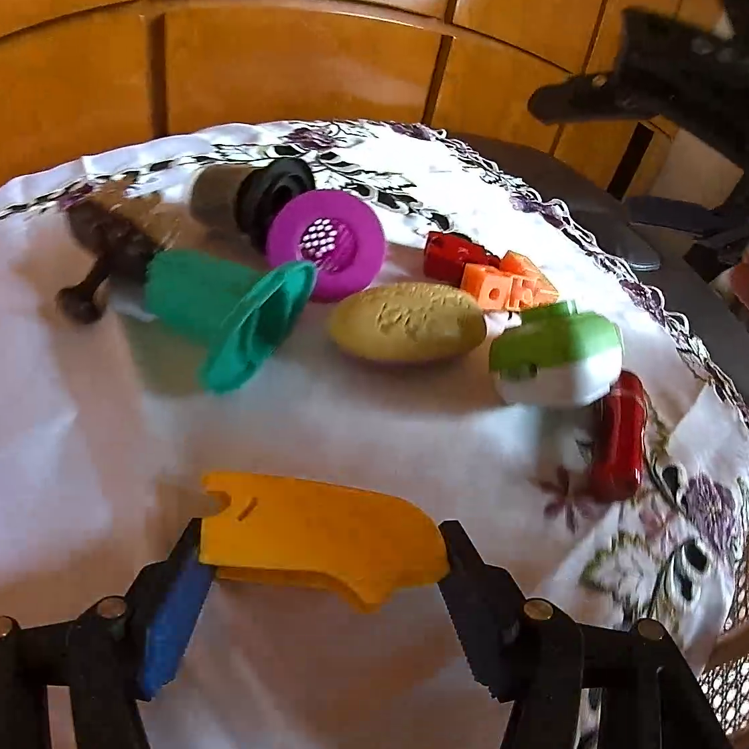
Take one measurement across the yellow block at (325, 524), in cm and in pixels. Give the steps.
True size ~ 2.7 cm
Edge pixels: (314, 587), (332, 485)
Size in pixels = sqrt((332 - 314)**2 + (587 - 485)**2) = 104 px
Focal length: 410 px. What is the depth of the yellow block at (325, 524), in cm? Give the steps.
Distance from the camera = focal length * true size / size in pixels = 410 * 2.7 / 104 = 10.6 cm
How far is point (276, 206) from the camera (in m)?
0.18
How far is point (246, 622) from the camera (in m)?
0.11
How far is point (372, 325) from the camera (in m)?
0.15
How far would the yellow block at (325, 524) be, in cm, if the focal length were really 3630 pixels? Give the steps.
Distance from the camera = focal length * true size / size in pixels = 3630 * 2.7 / 104 = 94.2 cm
